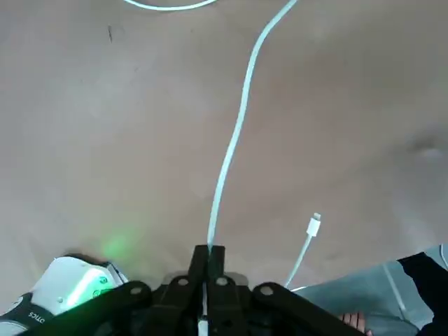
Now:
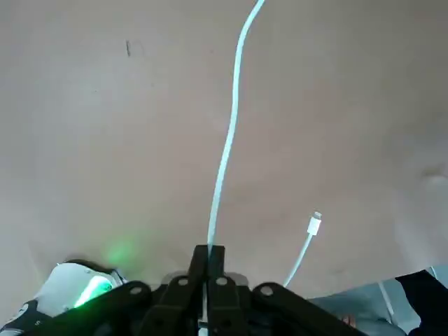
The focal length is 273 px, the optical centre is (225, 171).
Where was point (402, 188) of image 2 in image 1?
[397, 164]
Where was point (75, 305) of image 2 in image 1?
[70, 297]
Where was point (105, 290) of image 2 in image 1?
[101, 284]
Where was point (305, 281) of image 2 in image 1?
[303, 267]
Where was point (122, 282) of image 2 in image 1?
[119, 276]
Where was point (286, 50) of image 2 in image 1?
[268, 24]
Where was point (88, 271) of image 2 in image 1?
[83, 264]
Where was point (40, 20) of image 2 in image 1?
[24, 9]
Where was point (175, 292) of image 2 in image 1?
on the gripper
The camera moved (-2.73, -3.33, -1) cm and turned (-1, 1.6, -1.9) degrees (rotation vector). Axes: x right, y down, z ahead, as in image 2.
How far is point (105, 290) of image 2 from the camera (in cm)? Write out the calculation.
In image 1: (101, 284)
Lens distortion: small
With the camera's turn undone = (101, 284) rotated by (1, -1.6, 1.9) degrees = (89, 276)
Parallax in x = 89 - 105 = -16 px
Pixels from centre = 89 - 225 = -136 px
Depth = (focal length · move right - pixels from centre · move ahead) / parallax = (273 · (-2.73) - (-136) · (-1)) / (-16) = (-745.29 - 136) / (-16) = -881.29 / (-16) = 55.1 cm
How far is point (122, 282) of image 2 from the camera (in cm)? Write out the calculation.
In image 1: (119, 276)
Lens distortion: small
With the camera's turn undone = (119, 276) rotated by (1, -1.6, 1.9) degrees = (107, 268)
Parallax in x = 107 - 122 = -15 px
Pixels from centre = 107 - 225 = -118 px
Depth = (focal length · move right - pixels from centre · move ahead) / parallax = (273 · (-2.73) - (-118) · (-1)) / (-15) = (-745.29 - 118) / (-15) = -863.29 / (-15) = 57.6 cm
